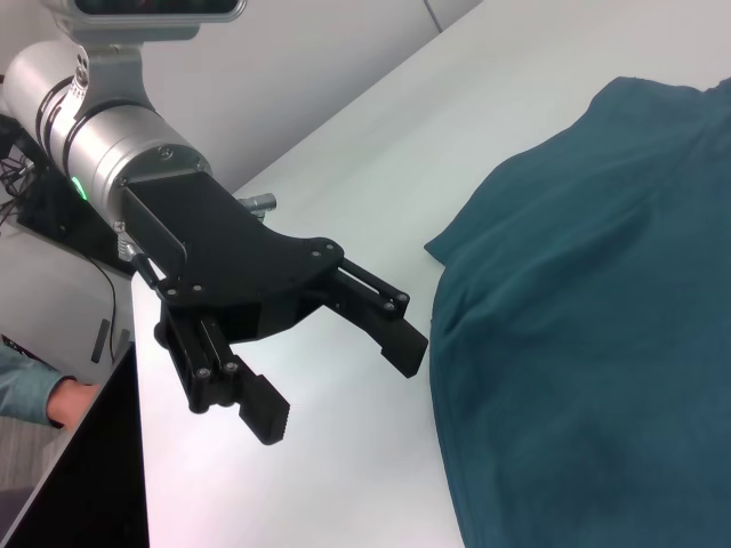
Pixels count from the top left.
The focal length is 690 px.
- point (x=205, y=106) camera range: 73.3 cm.
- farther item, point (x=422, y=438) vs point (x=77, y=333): Point (x=77, y=333).
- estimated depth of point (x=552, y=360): 36.0 cm.
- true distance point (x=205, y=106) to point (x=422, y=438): 49.0 cm.
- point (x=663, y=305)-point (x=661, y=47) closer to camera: Point (x=663, y=305).
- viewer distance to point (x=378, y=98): 70.7 cm.
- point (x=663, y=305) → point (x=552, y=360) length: 6.0 cm.
